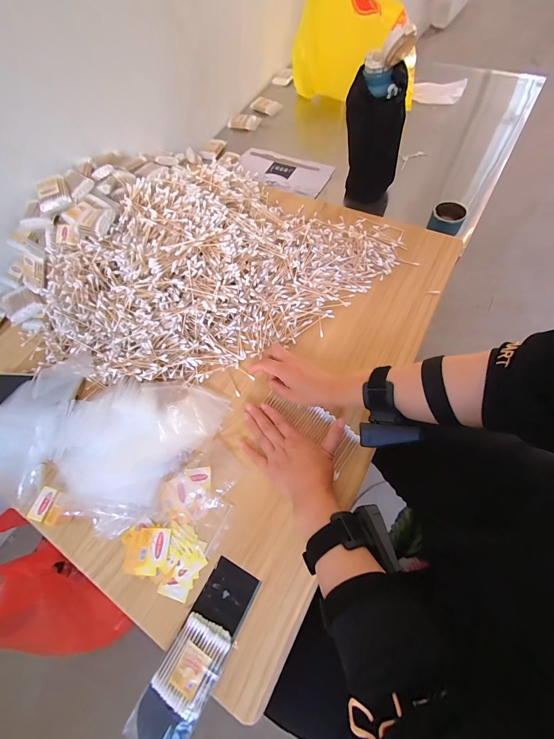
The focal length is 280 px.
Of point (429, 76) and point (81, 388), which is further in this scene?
point (429, 76)

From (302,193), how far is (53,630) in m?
1.130

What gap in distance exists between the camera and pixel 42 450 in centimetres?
42.5

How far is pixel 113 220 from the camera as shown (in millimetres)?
508

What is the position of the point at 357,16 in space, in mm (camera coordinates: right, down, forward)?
(223, -975, 786)

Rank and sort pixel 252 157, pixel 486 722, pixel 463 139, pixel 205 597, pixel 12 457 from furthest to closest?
pixel 463 139
pixel 252 157
pixel 12 457
pixel 205 597
pixel 486 722

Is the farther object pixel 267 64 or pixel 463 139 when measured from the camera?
pixel 267 64

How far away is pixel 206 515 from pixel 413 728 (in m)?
0.278

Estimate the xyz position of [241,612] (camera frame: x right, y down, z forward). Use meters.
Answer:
(-0.042, 0.289, 0.338)

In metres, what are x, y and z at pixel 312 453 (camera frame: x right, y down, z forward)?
(0.046, 0.108, 0.365)

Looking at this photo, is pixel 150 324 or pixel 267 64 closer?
pixel 150 324

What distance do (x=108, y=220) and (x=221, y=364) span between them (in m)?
0.328

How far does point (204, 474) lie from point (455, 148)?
1.241 m

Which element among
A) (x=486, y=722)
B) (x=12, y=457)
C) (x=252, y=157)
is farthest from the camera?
(x=252, y=157)

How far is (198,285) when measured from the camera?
450 mm

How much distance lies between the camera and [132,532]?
0.386 m

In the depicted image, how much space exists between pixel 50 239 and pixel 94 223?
0.393ft

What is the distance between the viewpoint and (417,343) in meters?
0.489

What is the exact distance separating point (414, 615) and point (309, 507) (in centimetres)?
12.2

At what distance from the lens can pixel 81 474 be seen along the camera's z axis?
37.8 cm

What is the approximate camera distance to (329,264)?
0.543 metres

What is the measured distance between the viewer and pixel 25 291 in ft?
1.861

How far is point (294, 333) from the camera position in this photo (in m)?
0.494
